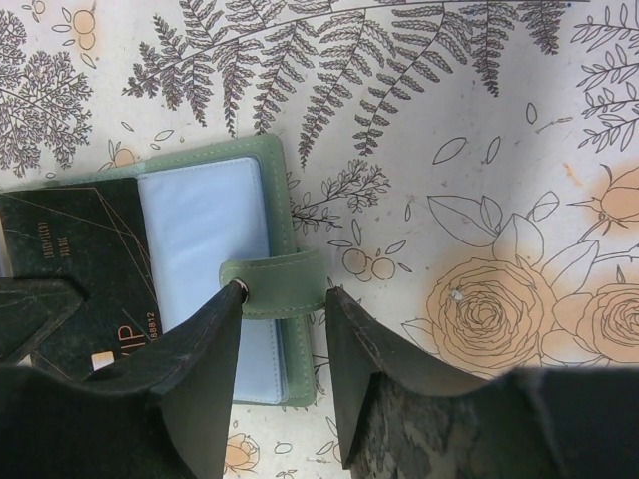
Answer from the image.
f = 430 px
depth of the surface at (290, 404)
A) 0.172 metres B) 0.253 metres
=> A)
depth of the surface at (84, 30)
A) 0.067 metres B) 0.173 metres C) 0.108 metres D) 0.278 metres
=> B)
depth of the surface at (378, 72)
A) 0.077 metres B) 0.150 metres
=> B)
